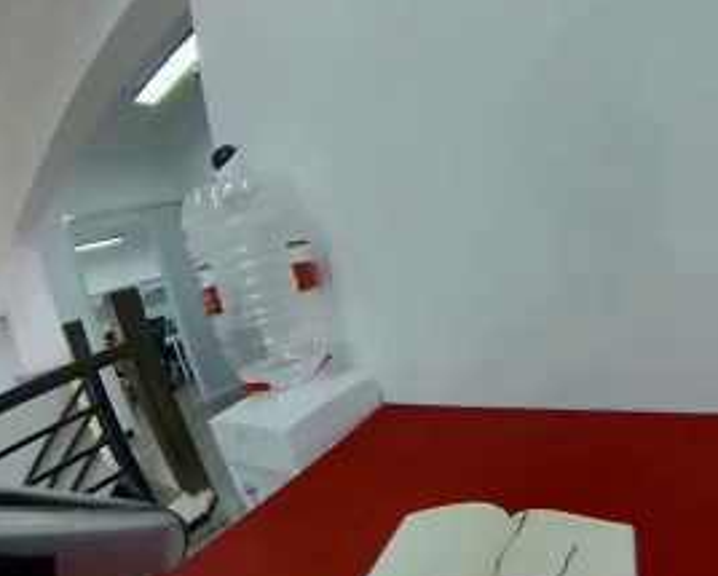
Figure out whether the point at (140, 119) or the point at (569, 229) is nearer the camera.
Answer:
The point at (569, 229).
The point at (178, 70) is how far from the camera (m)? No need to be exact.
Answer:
Approximately 3.4 meters.
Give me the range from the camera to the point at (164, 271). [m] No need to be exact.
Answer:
Approximately 4.8 meters.
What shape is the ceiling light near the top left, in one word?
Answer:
Rectangular
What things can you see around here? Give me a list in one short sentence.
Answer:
I can see a large clear plastic bottle, a white box-like stand, an open book, a red tabletop, a railing and ceiling lights.
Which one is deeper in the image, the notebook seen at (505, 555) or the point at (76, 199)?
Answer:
The point at (76, 199).
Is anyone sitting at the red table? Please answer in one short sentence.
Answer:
No, nobody is sitting there.
